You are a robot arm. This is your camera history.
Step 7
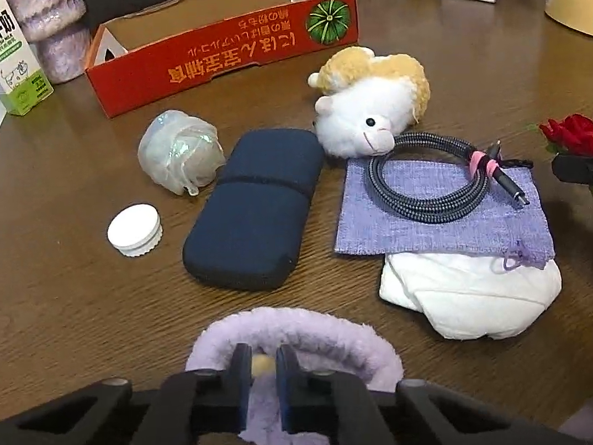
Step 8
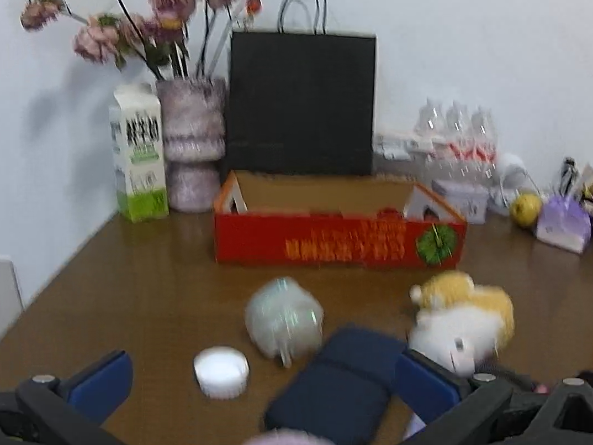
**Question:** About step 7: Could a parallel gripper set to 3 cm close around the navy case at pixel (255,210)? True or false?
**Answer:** False

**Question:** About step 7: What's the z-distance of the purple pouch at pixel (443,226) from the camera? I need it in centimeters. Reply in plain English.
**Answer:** It's roughly 24.7 cm from the lens.

